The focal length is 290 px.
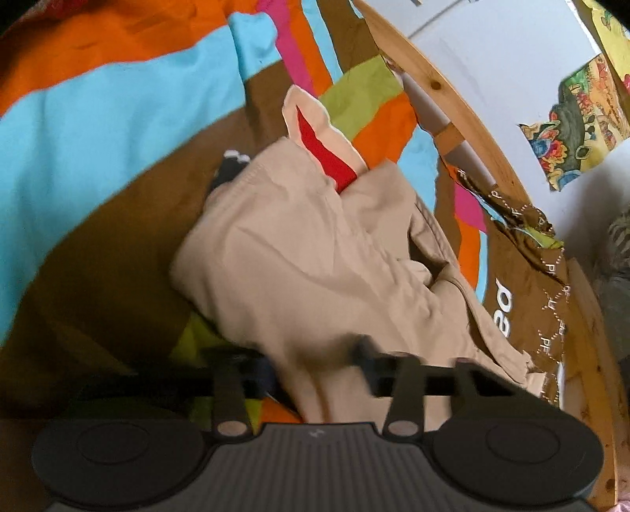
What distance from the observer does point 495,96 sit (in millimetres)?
480

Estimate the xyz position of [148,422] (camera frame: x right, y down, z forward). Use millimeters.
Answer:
(-41, 36, 55)

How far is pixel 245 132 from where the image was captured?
7.88 inches

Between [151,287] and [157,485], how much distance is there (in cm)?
10.0

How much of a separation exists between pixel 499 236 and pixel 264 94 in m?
0.562

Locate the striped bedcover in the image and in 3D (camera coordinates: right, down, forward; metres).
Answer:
(99,110), at (-0.104, -0.077, 0.092)

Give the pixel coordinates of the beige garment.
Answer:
(311, 252)

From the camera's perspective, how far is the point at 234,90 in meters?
0.169

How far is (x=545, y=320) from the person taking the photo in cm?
48.9

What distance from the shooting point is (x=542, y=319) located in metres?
0.489

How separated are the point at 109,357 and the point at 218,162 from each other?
131mm

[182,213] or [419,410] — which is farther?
[182,213]

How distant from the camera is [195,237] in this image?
0.124 metres

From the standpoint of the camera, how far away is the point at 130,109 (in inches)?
4.29

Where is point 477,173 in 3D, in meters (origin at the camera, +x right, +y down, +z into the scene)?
(0.370, -0.231, 0.577)

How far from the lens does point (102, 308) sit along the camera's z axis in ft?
0.321

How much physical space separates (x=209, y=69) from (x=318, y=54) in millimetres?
186

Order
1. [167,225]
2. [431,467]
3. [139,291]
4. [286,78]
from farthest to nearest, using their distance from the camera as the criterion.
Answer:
[286,78]
[167,225]
[139,291]
[431,467]

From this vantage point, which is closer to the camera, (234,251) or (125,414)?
(125,414)
